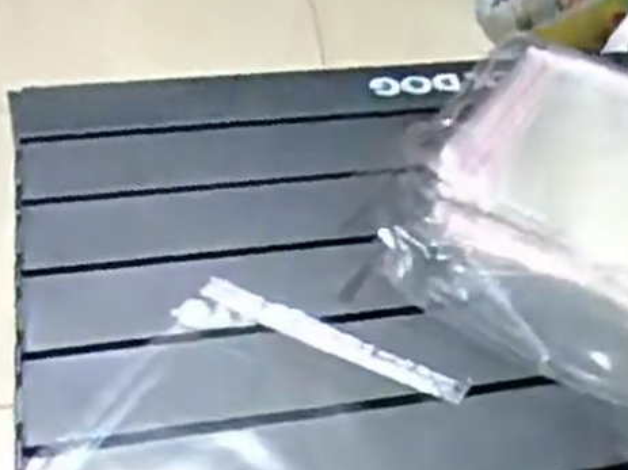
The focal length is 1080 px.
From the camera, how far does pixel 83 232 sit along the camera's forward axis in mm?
589

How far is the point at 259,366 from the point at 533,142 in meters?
0.226

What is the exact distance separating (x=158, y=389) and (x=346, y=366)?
91mm

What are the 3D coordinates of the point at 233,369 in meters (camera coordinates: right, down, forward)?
(-0.038, 0.064, 0.518)

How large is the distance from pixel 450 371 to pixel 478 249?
91 millimetres

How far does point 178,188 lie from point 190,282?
70 mm

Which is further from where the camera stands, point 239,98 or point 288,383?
point 239,98

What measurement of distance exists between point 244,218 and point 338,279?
6.3cm

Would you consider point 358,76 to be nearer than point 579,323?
No

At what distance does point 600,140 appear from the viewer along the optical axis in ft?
2.123

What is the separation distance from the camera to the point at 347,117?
0.691 m

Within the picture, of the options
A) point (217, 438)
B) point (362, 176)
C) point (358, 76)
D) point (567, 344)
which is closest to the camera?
point (217, 438)

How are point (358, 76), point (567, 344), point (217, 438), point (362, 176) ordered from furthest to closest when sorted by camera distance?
point (358, 76), point (362, 176), point (567, 344), point (217, 438)

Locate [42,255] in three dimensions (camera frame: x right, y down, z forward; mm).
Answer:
(-143, 11, 581)

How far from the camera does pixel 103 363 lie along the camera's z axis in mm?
520

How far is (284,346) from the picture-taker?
535 mm

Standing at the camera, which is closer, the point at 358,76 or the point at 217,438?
the point at 217,438

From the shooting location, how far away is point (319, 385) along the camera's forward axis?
1.684ft

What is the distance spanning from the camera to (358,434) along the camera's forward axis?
0.492 meters

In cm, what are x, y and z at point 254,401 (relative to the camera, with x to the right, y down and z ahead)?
(-2.8, 7.8, 50.4)

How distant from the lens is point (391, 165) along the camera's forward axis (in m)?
0.638

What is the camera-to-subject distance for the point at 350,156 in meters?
0.655

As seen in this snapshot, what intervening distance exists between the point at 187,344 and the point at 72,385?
0.057 m
